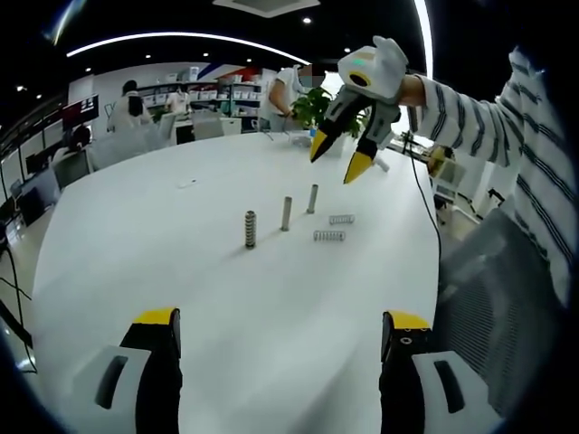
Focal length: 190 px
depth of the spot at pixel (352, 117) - 0.224 m
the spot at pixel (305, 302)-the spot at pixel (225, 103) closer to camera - The spot at pixel (305, 302)
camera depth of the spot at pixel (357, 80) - 0.163 m
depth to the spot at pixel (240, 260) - 0.254 m
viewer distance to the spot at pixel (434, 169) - 1.827 m
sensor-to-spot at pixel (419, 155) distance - 2.398 m
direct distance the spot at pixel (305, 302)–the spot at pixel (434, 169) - 2.623 m
